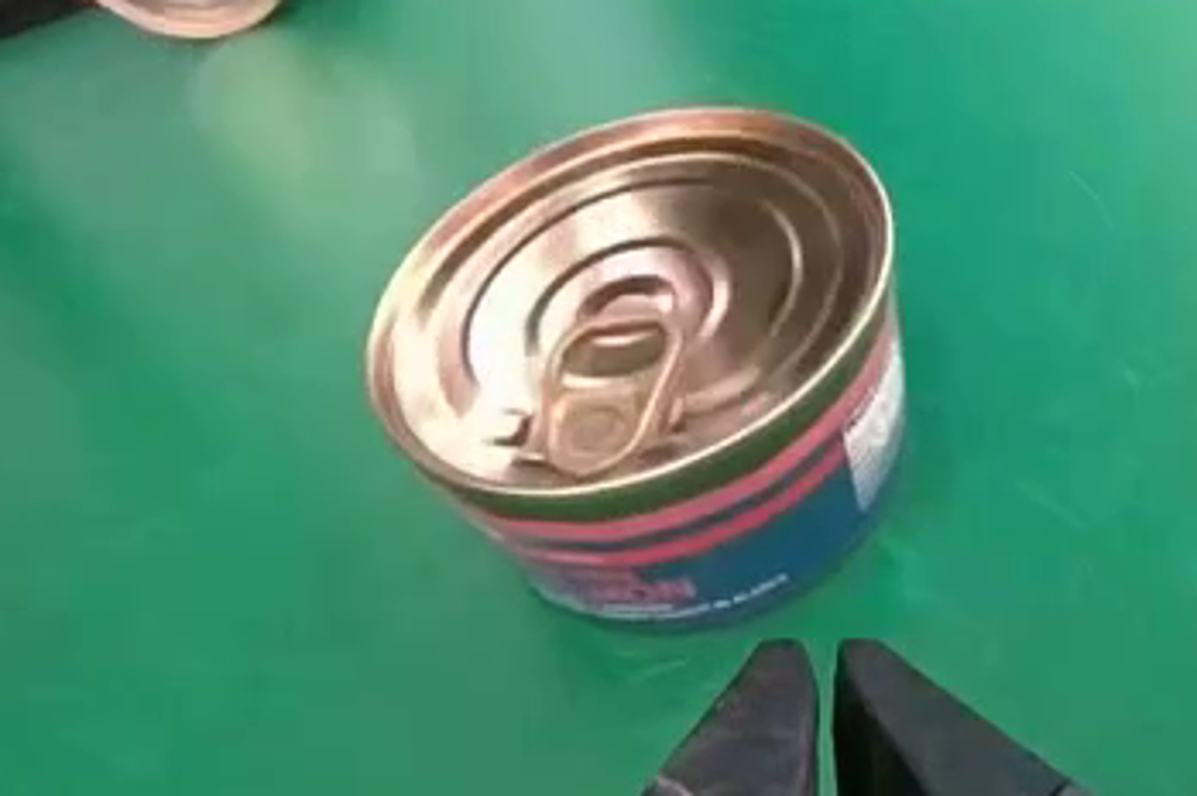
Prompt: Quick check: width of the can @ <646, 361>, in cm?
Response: Somewhere near 8.0 cm.

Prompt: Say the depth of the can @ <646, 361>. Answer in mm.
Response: 165 mm or so.

